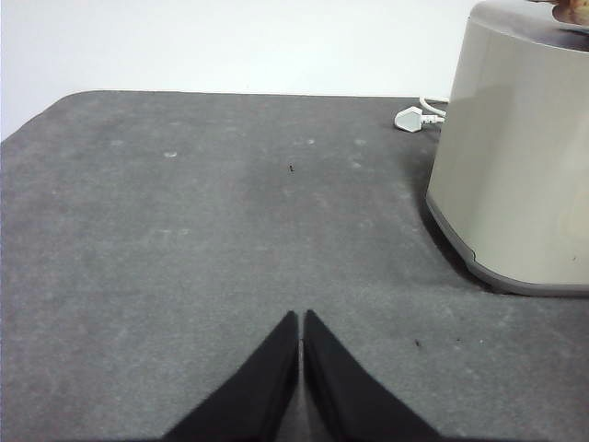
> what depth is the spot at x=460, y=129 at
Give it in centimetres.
Somewhere near 31.7 centimetres.
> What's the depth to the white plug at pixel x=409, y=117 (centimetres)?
That's 58.9 centimetres.
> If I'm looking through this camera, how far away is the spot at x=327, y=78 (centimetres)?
Approximately 71.0 centimetres.
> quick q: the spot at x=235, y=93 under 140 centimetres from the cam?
yes
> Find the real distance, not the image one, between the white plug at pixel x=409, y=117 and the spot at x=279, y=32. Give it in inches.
It's about 9.9 inches.
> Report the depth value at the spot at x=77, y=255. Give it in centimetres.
Approximately 33.2 centimetres.
